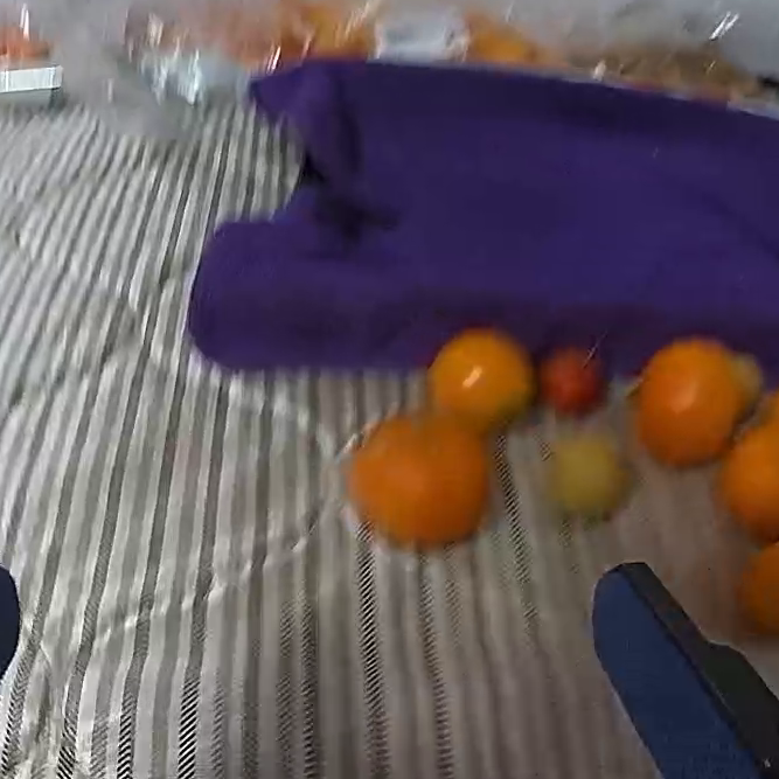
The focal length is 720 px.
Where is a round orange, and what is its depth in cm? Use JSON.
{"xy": [418, 470], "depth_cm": 19.6}
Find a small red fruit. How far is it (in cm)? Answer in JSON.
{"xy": [567, 374], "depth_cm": 23.9}
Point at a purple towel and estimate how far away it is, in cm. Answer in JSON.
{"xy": [554, 210], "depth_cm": 33.0}
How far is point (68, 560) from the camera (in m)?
0.20
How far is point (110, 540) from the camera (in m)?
0.21
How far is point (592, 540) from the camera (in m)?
0.21
